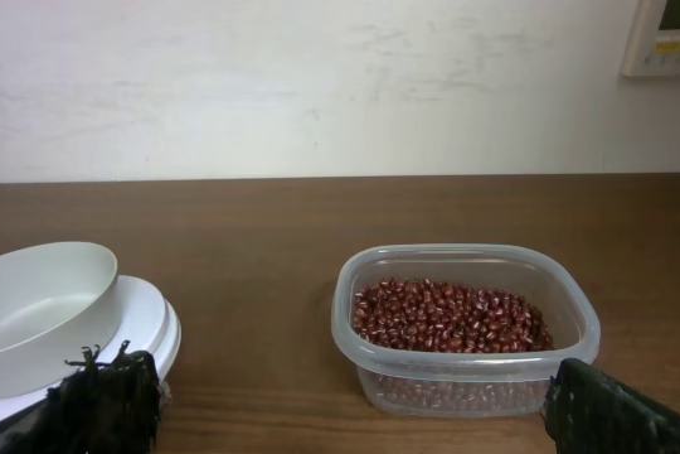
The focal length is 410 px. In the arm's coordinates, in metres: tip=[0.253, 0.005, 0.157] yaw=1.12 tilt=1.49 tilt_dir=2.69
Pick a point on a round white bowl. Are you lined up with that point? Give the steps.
Round white bowl: pixel (39, 308)
Going straight down, the gripper lands: below the picture
Gap right in the picture ≈ -0.252 m
Gap up in the picture ≈ 0.174 m
Picture right, in the arm's axes = (cos(yaw), sin(yaw)) = (cos(1.12), sin(1.12)) = (0.436, 0.900)
Picture up, in the arm's axes = (-sin(yaw), cos(yaw)) = (-0.900, 0.436)
Move = gap right × picture right + gap up × picture up = -0.252 × (0.436, 0.900) + 0.174 × (-0.900, 0.436) = (-0.266, -0.151) m
New position = tip + move = (0.253, 0.005) + (-0.266, -0.151) = (-0.013, -0.146) m
Length of the move = √((-0.266)² + (-0.151)²) = 0.306 m
Lined up (within 0.02 m)? 0.306 ≥ 0.02, so no
